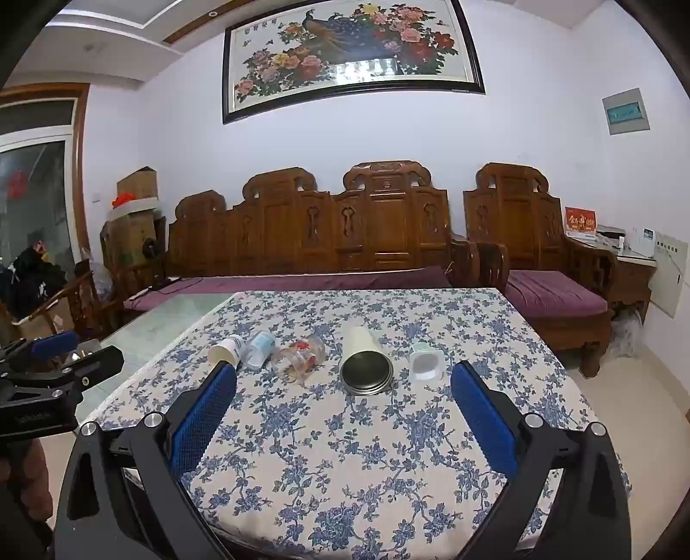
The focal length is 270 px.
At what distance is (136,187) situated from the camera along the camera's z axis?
1.598 metres

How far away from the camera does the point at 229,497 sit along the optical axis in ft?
0.804

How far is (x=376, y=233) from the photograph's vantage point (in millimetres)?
1528

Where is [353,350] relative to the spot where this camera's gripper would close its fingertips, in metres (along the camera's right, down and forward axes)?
(0.015, 0.063, 0.306)

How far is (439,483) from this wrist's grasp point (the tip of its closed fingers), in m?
0.271

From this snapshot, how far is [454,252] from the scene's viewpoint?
1.210 meters

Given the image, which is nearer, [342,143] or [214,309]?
[214,309]

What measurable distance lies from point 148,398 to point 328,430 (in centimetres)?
39.3

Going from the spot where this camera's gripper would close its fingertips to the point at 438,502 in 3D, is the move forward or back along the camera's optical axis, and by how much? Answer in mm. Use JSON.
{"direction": "forward", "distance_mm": 98}

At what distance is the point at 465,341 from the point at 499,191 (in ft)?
4.055

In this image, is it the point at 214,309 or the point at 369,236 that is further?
the point at 369,236

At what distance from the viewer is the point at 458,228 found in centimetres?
148.9

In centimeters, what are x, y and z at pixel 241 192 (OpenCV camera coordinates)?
(-72.0, -69.6, 169.6)

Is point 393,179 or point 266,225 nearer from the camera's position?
point 393,179

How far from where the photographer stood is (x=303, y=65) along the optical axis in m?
1.306

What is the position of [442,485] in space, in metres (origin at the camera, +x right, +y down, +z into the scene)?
(0.125, 0.246, 0.251)

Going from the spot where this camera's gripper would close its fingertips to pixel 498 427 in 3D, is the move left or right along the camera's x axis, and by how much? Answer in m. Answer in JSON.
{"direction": "right", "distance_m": 0.050}

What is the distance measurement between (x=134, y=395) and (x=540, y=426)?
0.662 metres

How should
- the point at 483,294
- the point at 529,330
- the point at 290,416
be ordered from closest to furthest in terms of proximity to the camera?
1. the point at 290,416
2. the point at 529,330
3. the point at 483,294

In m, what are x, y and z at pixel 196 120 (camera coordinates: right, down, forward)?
(-1.177, -1.364, 1.568)

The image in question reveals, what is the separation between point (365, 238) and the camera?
1.544 metres

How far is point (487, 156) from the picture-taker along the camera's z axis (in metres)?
1.307

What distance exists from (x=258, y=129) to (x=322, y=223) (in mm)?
849

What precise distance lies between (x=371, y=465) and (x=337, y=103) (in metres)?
1.797

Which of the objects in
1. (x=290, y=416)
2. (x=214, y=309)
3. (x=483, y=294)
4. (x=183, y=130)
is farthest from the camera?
(x=183, y=130)

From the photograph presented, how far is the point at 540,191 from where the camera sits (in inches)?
49.26

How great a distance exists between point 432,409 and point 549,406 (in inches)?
8.58
